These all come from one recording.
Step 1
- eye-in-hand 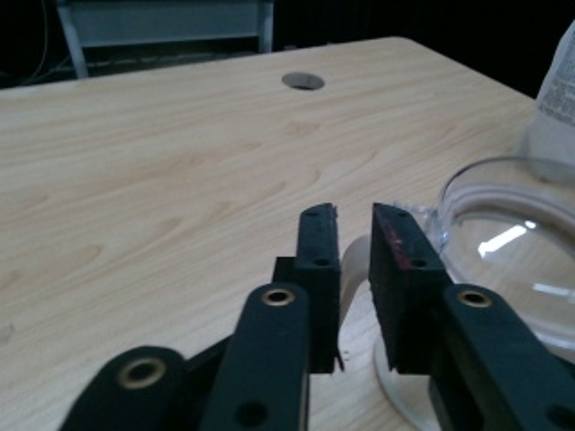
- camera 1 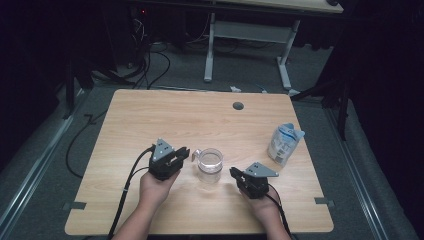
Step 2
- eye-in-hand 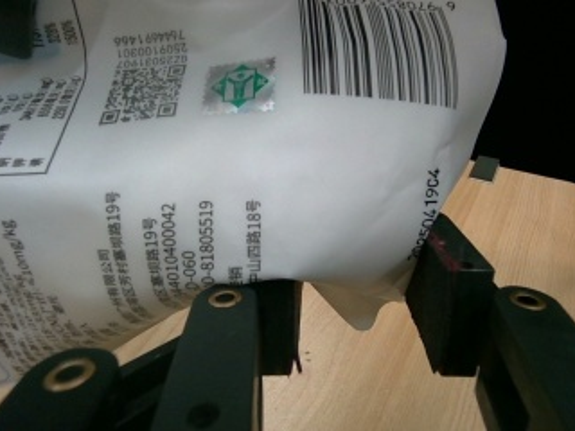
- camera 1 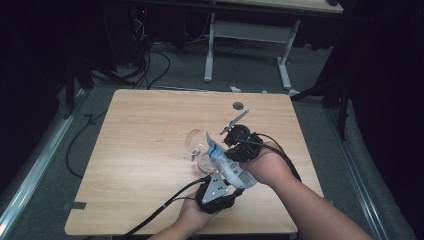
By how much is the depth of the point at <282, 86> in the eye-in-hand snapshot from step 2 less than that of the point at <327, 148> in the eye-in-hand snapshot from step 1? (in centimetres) 27.7 cm
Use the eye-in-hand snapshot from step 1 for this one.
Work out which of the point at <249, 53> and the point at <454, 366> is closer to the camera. the point at <454, 366>
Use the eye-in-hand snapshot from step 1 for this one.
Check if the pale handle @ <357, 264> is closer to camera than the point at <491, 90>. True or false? true
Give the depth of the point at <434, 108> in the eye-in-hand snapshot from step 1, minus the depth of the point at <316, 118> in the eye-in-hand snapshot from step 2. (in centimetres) 35.7 cm
